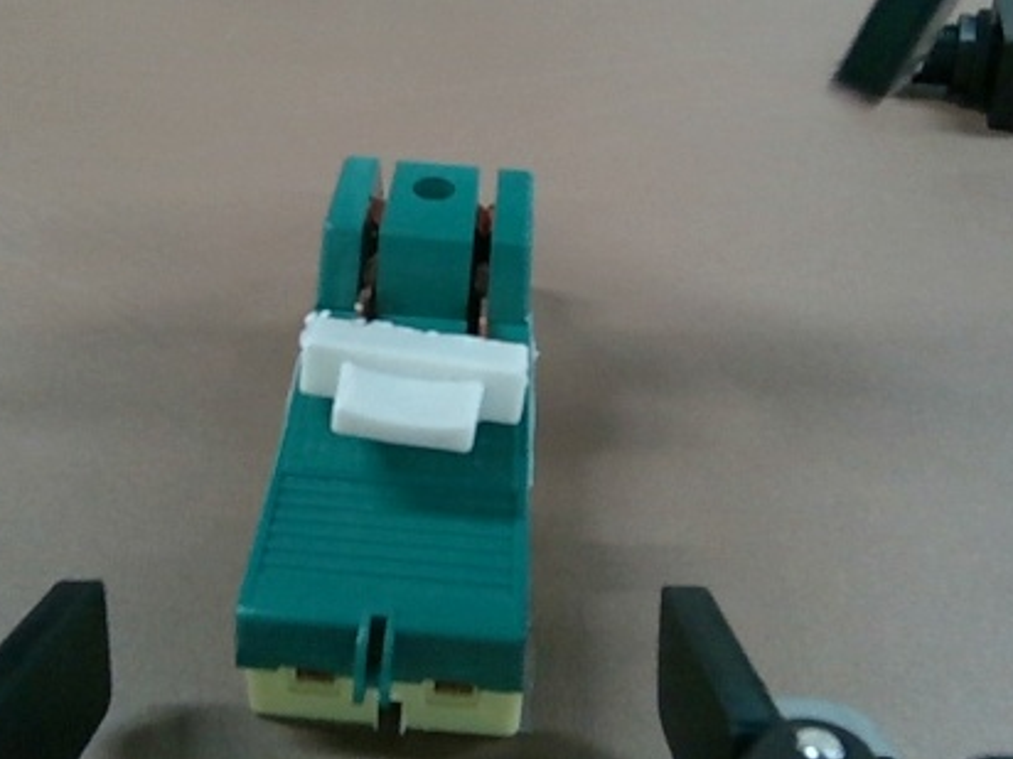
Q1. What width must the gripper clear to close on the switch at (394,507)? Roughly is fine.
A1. 4 cm, roughly.

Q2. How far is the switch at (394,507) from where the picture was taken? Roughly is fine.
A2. The camera is 15 cm from the switch at (394,507).

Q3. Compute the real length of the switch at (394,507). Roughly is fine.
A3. I make the switch at (394,507) about 11 cm.

